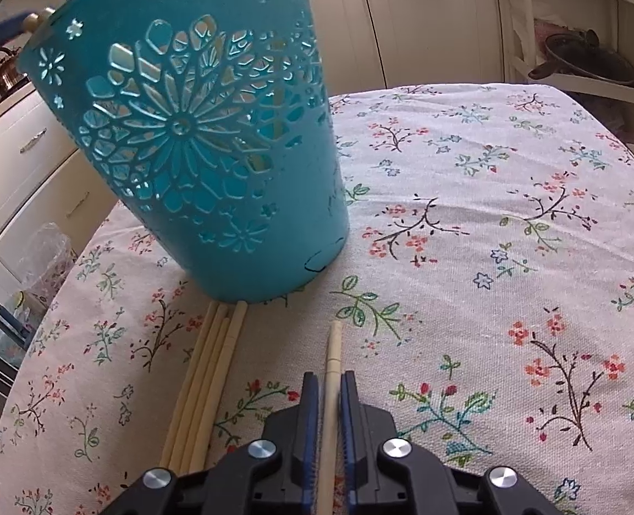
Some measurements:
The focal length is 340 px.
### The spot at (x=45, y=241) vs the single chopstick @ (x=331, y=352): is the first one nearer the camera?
no

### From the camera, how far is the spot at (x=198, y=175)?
About 0.113 m.

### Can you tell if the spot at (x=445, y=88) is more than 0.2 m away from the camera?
yes

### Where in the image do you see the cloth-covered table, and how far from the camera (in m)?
(x=551, y=264), 0.134 m

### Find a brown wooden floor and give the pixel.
No brown wooden floor in view, so I can't say.

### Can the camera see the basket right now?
yes

